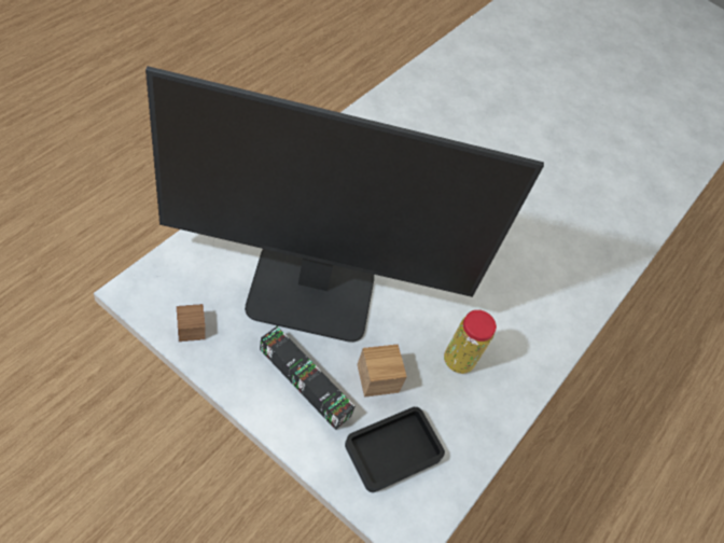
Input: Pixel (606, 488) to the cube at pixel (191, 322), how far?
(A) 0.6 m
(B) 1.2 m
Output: B
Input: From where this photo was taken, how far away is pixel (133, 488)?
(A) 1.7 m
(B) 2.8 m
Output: A
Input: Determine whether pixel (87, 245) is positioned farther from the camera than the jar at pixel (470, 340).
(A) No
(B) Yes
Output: B
